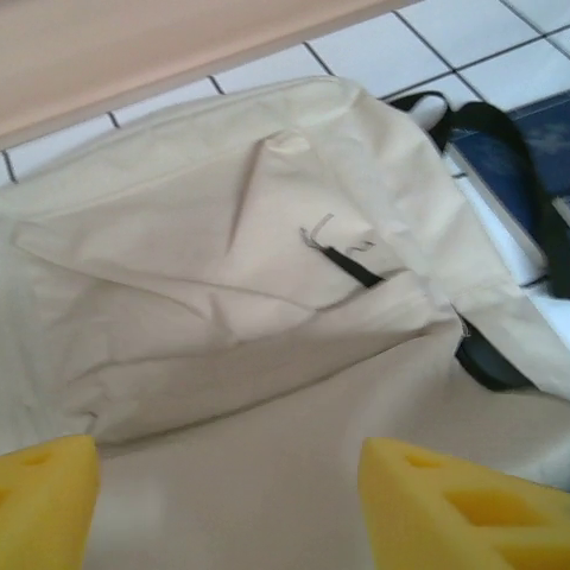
Relative to my fingertips, how far to the side is the navy book? I need it in cm. Right 27.1 cm
Question for the scene: gripper goes 80 cm ahead in its facing direction — is the black strap at x=481, y=118 still beyond it? (Y/N) N
How far sideways must you move the gripper to be aligned with the black strap at x=481, y=118? I need it in cm. Right 20.5 cm
To get the black strap at x=481, y=118 straight ahead of the gripper, up or down in its camera view? Up
would 48 cm of forward travel leave the gripper short of the navy book
(Y/N) N
Which one, up or down in the camera frame, makes the tool point straight at the navy book? Up
